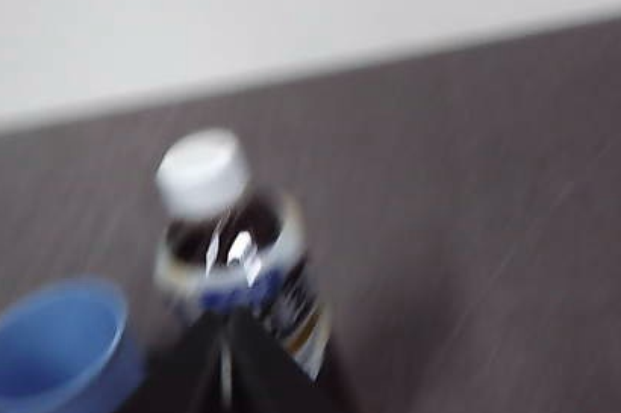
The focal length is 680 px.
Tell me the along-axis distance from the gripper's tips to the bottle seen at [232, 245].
Approximately 11.8cm.
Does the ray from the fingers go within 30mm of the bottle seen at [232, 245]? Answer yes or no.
No.
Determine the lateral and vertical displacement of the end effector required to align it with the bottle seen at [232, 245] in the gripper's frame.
Right by 0.3cm and down by 4.5cm.
